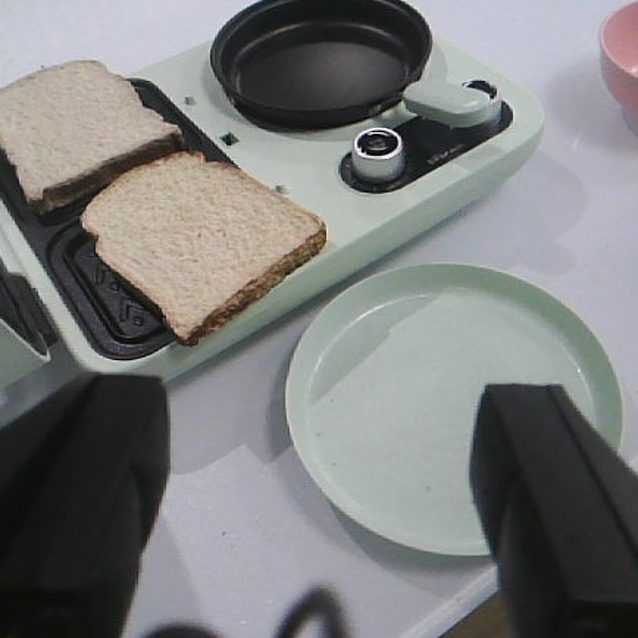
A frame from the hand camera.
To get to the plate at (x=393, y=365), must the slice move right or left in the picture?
right
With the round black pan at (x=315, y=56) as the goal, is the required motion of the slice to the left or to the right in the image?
right
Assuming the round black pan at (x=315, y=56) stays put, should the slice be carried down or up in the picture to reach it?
up
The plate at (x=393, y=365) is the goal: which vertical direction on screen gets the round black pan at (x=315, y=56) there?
down
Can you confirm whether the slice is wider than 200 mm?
no
